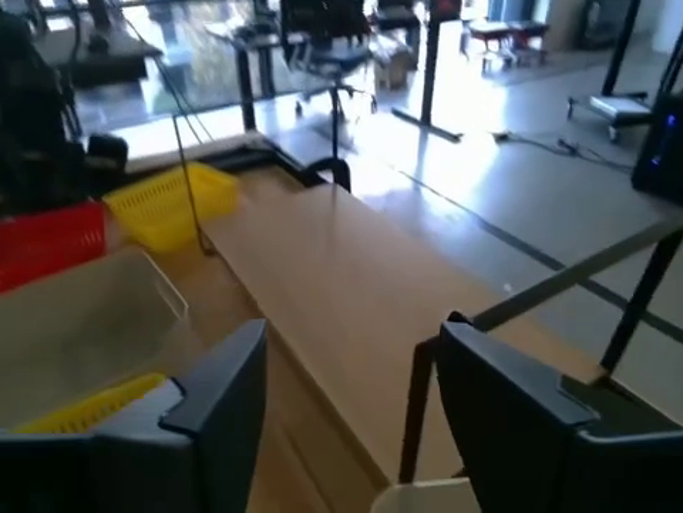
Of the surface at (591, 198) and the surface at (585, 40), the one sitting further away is the surface at (585, 40).
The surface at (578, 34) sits 4.73 m from the camera.
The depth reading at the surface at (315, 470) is 0.34 m.
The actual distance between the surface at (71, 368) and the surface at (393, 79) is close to 4.27 m.
